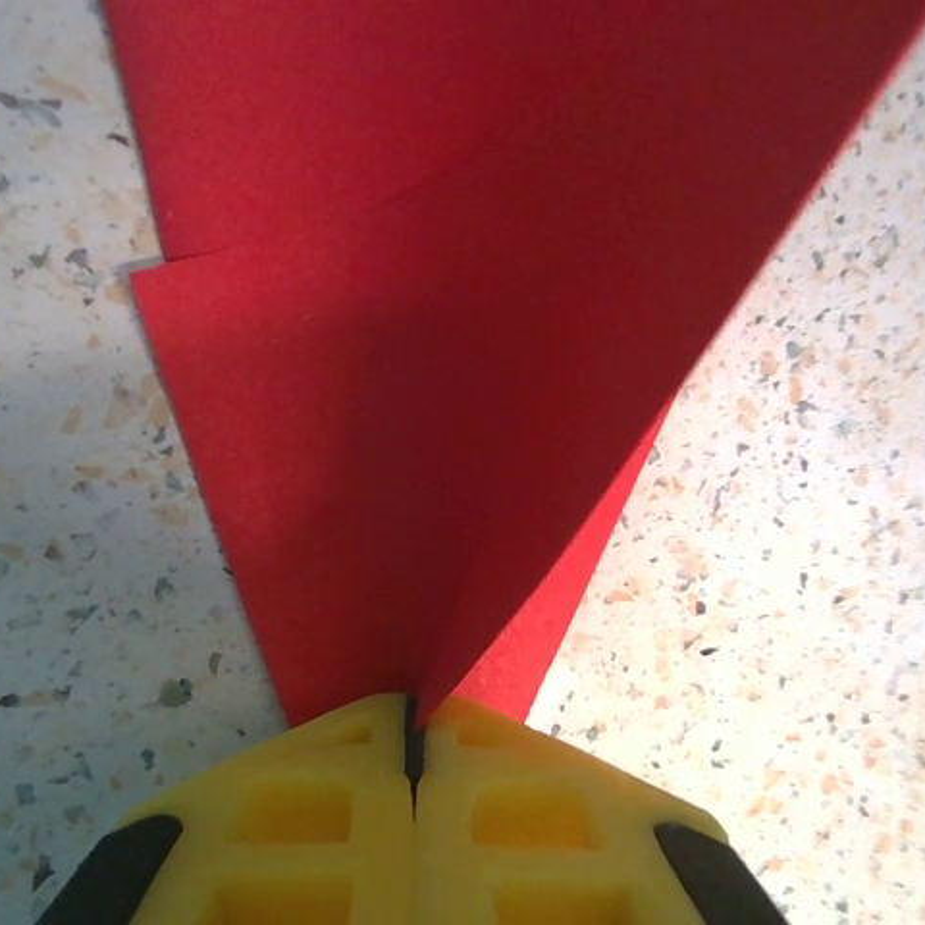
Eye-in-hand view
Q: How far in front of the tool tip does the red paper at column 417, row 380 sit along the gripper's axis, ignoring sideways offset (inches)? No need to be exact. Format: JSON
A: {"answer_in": 1}
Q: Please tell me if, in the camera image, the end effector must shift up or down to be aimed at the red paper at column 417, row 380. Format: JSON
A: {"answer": "up"}
